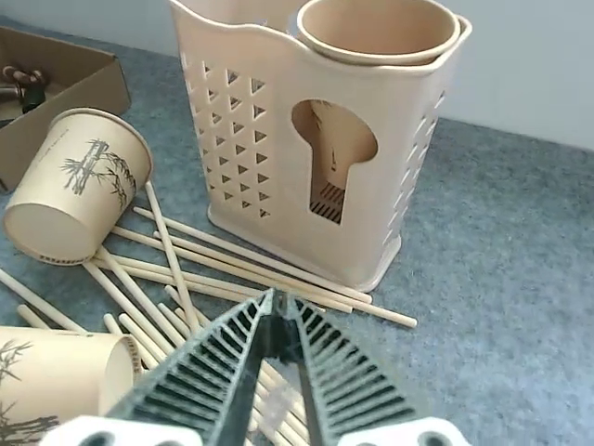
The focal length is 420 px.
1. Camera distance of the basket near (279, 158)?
about 23.8 cm
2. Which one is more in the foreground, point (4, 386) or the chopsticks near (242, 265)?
point (4, 386)
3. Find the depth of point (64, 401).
about 16.4 cm
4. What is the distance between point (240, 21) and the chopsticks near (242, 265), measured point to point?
about 15.8 cm
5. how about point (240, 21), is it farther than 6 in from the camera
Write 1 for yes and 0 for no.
1
